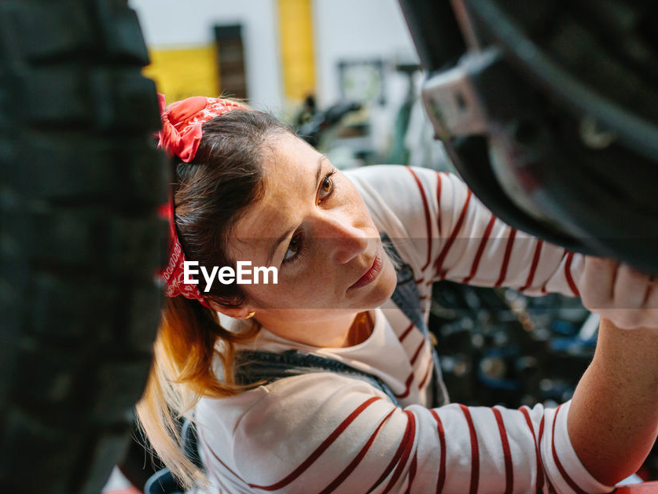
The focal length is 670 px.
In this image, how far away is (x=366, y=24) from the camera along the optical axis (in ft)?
19.4

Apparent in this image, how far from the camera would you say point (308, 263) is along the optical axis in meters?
0.61

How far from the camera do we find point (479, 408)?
719mm

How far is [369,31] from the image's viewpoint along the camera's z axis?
591cm

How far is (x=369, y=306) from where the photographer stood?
2.15ft

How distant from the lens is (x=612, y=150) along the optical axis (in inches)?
13.6

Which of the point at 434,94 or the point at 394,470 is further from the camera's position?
the point at 394,470

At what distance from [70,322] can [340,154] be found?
196cm

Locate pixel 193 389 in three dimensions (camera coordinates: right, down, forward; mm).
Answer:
(-139, 147, 682)

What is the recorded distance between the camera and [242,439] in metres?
0.66

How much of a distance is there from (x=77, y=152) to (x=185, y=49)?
5.87 meters

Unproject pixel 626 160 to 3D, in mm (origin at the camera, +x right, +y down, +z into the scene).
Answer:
(150, -44, 346)

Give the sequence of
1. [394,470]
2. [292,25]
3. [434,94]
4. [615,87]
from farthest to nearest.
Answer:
[292,25] → [394,470] → [434,94] → [615,87]

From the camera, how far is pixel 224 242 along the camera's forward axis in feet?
2.05

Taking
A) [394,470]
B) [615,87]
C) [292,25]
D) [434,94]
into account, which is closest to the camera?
[615,87]

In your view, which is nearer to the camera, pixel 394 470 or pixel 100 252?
pixel 100 252

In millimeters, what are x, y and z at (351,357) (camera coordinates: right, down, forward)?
(26, 125, 756)

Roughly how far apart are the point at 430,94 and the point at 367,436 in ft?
1.23

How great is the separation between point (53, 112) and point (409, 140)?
1.97 metres

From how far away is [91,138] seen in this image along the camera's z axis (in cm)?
32

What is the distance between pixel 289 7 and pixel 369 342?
5.46 metres

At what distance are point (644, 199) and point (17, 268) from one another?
0.31 metres

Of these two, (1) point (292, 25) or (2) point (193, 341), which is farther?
(1) point (292, 25)
